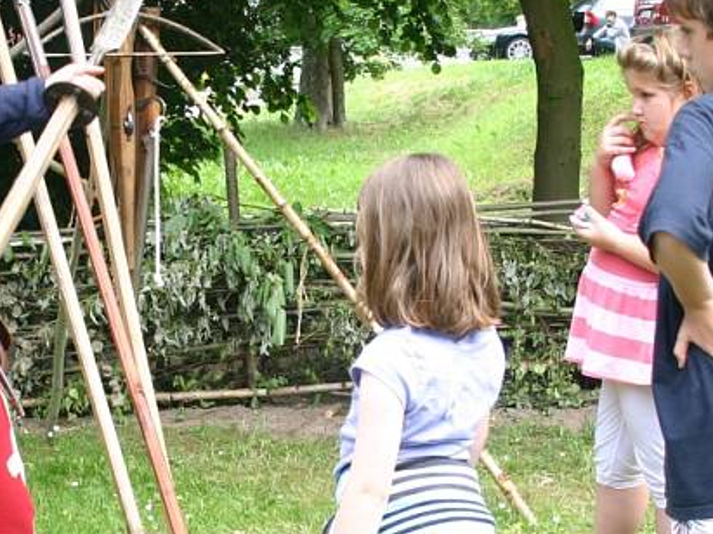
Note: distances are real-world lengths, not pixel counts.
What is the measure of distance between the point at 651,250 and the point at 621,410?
5.15 ft

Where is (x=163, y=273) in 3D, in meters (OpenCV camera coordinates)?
(-0.88, 0.03, 6.90)

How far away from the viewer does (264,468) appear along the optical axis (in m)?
5.99

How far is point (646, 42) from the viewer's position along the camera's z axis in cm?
369

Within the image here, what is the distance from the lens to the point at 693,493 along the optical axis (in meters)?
2.70

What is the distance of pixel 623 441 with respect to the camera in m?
4.12

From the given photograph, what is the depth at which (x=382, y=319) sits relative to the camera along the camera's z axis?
8.54 feet

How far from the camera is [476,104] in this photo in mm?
21199

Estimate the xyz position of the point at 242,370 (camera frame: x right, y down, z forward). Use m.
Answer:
(-0.55, 0.49, 7.21)

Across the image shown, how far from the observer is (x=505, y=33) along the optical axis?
3031 centimetres

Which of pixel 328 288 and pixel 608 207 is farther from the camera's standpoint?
pixel 328 288

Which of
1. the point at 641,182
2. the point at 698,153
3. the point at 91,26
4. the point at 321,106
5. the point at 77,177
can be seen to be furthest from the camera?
the point at 321,106

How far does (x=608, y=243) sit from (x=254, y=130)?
18.4 m

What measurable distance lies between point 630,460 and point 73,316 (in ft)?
5.43

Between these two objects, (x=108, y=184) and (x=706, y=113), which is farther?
(x=108, y=184)

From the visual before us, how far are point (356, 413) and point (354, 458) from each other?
8cm

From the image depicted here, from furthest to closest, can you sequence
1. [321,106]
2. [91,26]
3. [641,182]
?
[321,106]
[91,26]
[641,182]

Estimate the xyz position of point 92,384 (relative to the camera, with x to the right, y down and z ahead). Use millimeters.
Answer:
(-766, 339, 4376)

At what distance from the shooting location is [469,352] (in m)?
2.60

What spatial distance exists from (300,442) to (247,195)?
771cm

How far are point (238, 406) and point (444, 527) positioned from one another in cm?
460

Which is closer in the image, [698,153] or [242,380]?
[698,153]

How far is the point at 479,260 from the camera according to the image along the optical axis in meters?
2.60
